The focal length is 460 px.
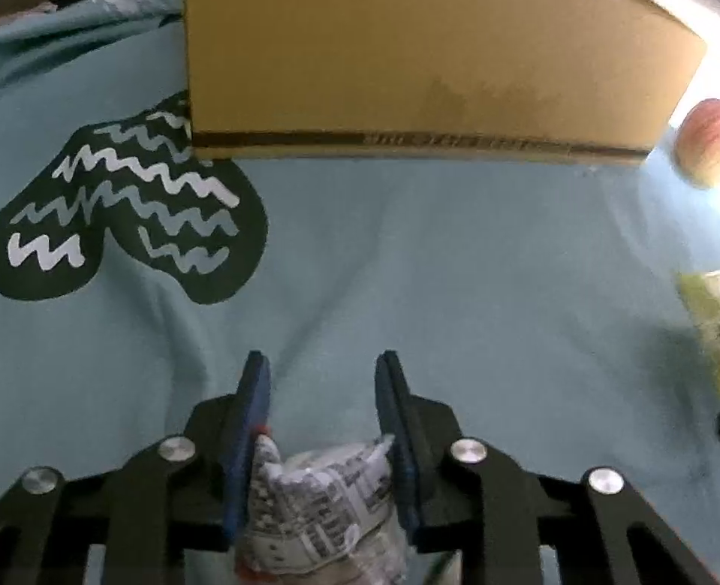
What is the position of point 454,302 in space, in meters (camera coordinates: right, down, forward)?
(0.041, 0.005, 0.197)

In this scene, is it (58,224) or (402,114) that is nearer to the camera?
(58,224)

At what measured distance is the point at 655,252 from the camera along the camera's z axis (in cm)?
24.5

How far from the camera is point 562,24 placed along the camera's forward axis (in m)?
0.19

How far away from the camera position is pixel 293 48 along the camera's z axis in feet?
0.59

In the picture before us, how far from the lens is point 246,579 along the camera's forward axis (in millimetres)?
82

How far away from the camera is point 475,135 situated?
245 millimetres

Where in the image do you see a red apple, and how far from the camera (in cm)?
(709, 141), 27.4 cm

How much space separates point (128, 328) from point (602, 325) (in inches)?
8.30

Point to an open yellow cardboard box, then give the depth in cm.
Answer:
(419,55), 19.5 cm

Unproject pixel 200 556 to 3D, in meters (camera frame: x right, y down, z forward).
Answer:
(-0.047, 0.083, 0.120)

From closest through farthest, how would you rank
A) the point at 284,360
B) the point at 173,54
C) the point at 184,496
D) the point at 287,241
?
the point at 184,496 → the point at 284,360 → the point at 287,241 → the point at 173,54

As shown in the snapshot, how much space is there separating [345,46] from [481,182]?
10.9 centimetres

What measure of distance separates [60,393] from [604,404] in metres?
0.22

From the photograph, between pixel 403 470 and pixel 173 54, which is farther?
pixel 173 54

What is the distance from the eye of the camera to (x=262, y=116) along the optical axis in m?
0.21

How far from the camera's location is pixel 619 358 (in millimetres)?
194

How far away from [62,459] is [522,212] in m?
0.24

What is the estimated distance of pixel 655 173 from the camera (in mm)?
303
